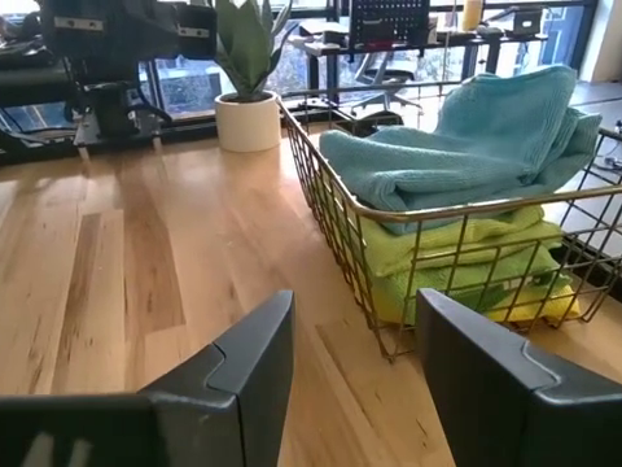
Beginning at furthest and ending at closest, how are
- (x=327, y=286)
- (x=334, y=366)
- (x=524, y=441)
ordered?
(x=327, y=286)
(x=334, y=366)
(x=524, y=441)

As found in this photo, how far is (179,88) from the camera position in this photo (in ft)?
10.275

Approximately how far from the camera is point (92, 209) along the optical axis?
496 millimetres

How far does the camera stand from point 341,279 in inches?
14.24

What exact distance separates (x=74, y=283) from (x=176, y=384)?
359mm

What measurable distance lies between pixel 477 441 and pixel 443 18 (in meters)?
3.423

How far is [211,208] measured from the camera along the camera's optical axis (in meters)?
0.488

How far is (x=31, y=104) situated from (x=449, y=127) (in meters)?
0.946

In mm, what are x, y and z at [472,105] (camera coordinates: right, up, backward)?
(146, 116, -378)

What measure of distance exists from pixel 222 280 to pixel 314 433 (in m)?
0.168

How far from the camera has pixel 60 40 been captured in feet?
1.395

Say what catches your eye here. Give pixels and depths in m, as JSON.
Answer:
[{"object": "yellow towel", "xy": [535, 301], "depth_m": 0.278}]

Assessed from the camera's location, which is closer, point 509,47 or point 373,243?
point 373,243

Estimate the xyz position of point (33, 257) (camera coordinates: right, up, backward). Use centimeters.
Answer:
(-26.6, -2.3, -40.5)

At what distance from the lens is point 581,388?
0.192 ft

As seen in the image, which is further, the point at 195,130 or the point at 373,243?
the point at 195,130

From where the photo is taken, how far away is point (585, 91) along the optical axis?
459.2 centimetres

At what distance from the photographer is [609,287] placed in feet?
0.994
